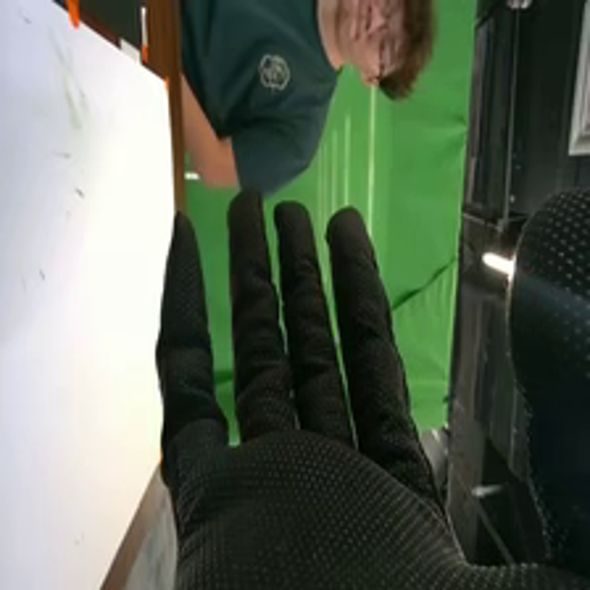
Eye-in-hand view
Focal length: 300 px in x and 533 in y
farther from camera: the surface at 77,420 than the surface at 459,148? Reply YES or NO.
NO
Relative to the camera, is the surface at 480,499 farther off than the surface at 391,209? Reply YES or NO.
YES
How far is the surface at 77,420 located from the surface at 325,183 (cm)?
127 cm
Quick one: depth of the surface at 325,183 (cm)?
143 cm
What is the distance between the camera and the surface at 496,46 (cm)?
235 cm
